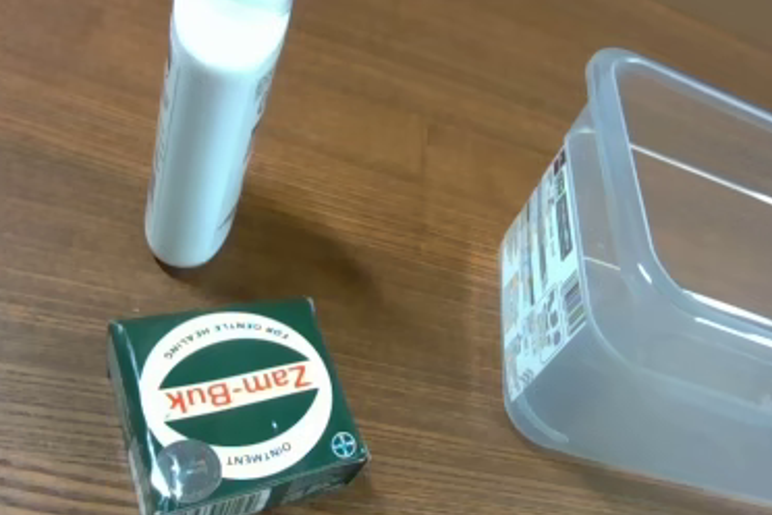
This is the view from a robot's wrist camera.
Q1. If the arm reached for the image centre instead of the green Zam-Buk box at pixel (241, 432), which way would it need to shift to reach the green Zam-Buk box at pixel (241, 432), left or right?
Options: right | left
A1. left

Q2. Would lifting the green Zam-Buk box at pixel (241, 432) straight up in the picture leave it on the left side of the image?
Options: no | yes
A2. yes

